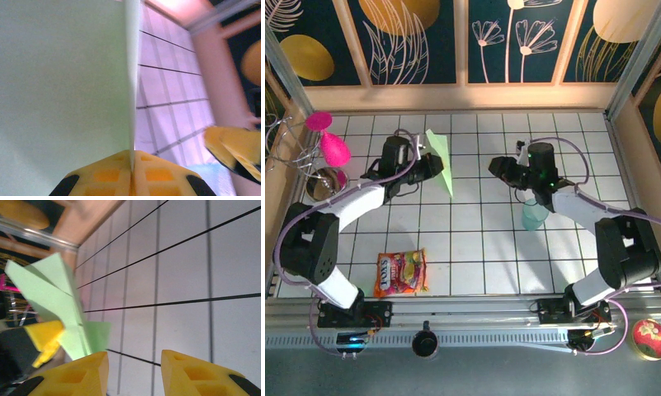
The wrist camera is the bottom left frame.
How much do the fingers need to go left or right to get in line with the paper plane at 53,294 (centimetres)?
left by 10.1

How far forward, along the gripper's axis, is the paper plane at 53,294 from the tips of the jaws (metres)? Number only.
0.118

